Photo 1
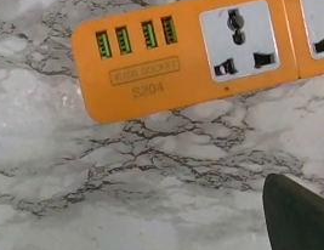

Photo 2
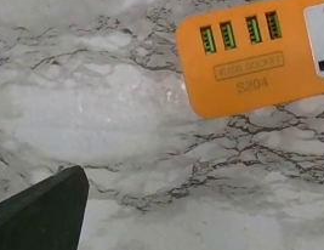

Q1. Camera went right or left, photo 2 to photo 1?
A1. right

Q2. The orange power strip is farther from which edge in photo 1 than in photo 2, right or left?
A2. right

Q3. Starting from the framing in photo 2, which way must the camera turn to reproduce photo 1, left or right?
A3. right

